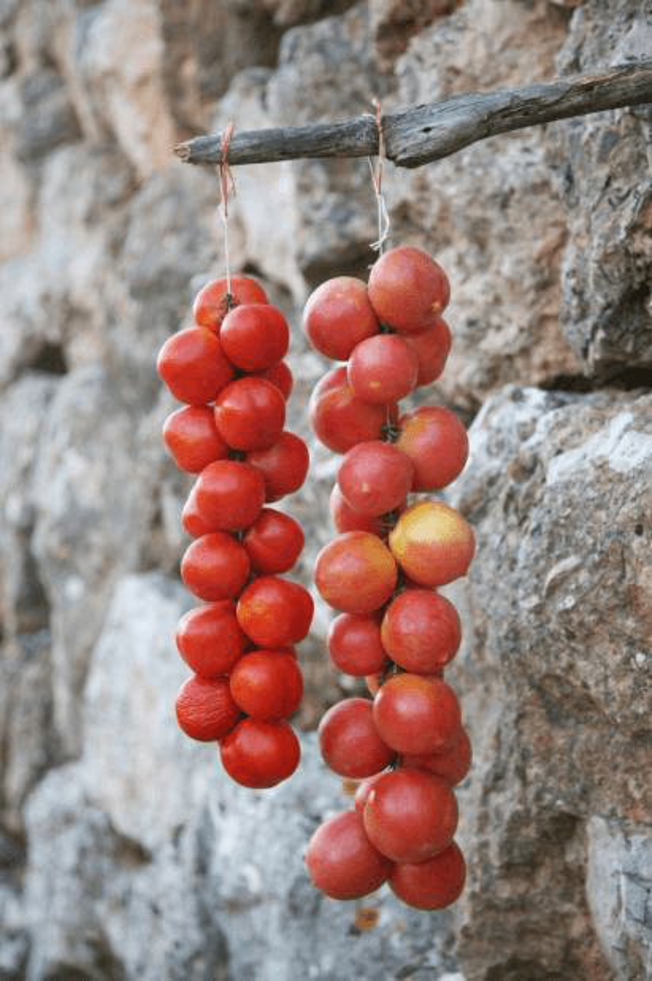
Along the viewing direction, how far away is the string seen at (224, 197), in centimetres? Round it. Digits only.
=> 79
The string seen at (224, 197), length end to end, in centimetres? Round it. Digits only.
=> 9
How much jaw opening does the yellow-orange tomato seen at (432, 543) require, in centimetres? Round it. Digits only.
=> 4
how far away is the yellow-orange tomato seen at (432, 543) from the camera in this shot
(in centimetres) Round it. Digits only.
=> 75
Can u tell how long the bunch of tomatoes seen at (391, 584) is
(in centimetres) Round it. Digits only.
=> 32
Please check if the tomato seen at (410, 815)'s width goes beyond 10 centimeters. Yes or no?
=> no
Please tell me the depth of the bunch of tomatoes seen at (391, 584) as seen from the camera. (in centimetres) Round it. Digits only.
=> 76
